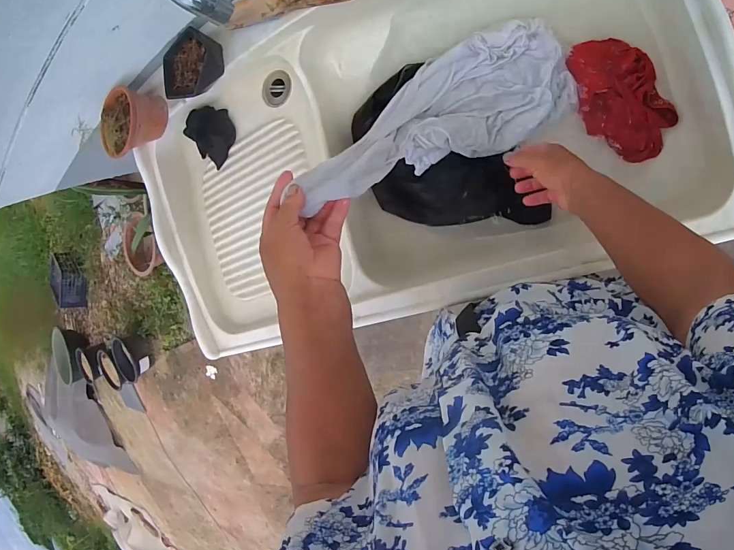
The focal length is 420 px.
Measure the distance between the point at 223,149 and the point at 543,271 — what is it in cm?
62.3

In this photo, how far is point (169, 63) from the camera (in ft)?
2.03

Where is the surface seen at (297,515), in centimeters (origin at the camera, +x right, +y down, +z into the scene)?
(-6.7, 19.5, 30.4)

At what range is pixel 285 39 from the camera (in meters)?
0.62

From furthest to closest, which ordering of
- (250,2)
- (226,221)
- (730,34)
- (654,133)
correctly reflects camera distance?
(226,221) → (250,2) → (654,133) → (730,34)

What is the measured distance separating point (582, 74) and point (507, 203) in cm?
24.0

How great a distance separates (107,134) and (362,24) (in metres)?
0.51

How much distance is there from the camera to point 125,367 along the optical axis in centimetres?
257.4

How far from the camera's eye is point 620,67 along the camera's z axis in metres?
0.48

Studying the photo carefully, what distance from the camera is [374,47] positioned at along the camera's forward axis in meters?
0.66

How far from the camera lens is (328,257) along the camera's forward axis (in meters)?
0.40

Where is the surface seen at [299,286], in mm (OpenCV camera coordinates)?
(-60, 9, 370)

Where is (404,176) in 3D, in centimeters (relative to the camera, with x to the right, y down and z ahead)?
(5.5, -15.3, 64.0)

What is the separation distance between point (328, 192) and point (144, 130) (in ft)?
1.70

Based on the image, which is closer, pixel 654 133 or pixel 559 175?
pixel 559 175

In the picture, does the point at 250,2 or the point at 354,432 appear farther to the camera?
the point at 250,2

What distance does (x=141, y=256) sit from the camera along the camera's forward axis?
77.22 inches

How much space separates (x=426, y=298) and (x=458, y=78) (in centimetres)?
34.4

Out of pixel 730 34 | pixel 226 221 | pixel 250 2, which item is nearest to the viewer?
pixel 730 34

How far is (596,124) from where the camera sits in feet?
1.76

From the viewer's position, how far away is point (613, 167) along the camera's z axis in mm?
558

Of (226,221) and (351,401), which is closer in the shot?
(351,401)

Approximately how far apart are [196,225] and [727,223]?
93.4 centimetres
